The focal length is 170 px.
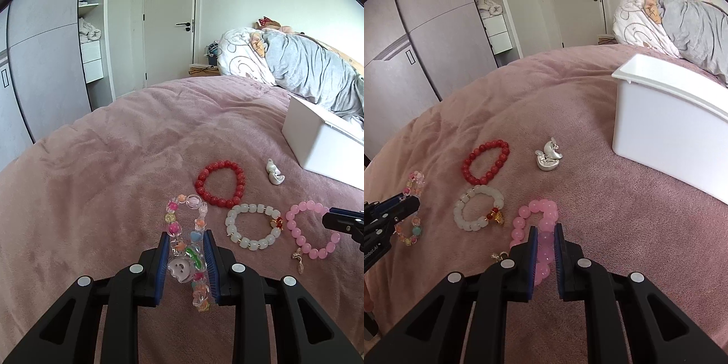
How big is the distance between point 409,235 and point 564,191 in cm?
20.3

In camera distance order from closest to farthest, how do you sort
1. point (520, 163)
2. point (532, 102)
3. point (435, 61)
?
point (520, 163), point (532, 102), point (435, 61)

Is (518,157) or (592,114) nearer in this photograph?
(518,157)

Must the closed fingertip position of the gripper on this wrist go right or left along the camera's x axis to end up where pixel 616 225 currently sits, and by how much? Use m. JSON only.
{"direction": "right", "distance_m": 0.061}

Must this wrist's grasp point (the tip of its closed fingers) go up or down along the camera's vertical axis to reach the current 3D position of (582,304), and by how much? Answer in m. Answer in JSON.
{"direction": "down", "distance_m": 0.055}

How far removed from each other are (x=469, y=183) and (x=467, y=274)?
0.372ft

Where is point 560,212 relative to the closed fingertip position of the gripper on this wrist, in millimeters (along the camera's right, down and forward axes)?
(12, -11, 31)

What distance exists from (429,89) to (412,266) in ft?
4.881

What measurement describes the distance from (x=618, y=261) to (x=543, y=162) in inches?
5.12

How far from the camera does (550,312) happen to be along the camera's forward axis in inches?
4.22

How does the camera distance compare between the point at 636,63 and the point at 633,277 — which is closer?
the point at 633,277

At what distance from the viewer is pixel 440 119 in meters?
0.306

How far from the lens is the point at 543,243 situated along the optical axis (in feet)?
0.423

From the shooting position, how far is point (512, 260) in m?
0.079

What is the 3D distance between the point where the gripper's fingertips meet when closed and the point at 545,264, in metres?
0.028

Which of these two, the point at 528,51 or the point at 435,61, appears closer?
the point at 435,61

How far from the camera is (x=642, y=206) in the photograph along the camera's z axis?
0.480 ft

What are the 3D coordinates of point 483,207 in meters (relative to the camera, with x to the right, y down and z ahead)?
(-0.069, 0.027, 0.178)

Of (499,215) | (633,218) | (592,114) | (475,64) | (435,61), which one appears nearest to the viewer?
(633,218)

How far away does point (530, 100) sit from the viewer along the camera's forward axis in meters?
0.274

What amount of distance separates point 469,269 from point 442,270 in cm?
3.6

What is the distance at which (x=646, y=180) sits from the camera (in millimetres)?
162

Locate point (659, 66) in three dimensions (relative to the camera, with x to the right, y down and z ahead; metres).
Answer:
(0.178, -0.183, 0.179)

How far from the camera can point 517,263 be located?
80 millimetres

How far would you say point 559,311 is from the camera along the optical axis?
0.107 metres

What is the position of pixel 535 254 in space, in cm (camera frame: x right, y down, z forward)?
(-0.6, 4.1, 9.0)

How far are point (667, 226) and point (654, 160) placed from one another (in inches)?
2.85
